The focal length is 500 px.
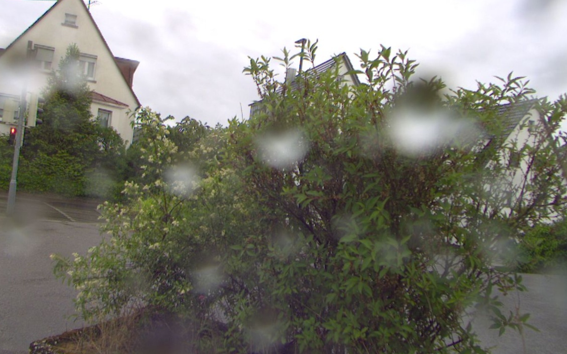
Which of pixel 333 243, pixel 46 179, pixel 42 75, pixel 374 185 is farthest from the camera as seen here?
pixel 42 75

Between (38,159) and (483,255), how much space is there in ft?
79.0

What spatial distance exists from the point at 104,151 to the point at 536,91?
2650 centimetres

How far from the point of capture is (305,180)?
2459mm

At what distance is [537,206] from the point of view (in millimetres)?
2438

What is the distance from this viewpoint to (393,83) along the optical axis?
7.68 feet

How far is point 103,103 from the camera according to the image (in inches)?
1041

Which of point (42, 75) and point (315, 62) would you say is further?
point (42, 75)

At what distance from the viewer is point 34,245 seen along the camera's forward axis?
7.69 m

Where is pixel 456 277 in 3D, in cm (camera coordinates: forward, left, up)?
(257, -85, -48)

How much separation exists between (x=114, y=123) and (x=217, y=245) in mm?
26057

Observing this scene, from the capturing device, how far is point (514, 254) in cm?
237

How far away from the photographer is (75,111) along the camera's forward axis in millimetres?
23559

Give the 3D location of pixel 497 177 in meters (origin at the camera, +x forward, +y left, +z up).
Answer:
(2.53, -1.01, 0.00)

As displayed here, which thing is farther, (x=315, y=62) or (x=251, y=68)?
(x=251, y=68)

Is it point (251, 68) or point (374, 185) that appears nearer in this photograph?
point (374, 185)

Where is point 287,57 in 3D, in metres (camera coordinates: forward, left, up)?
(2.55, -0.01, 0.58)

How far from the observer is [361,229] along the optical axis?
84.8 inches

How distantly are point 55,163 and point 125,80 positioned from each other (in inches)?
264

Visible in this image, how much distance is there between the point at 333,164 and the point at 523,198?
896mm

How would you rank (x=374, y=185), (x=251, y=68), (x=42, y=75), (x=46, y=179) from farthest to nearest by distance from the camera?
(x=42, y=75), (x=46, y=179), (x=251, y=68), (x=374, y=185)

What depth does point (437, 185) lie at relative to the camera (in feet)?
6.84

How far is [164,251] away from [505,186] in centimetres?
720
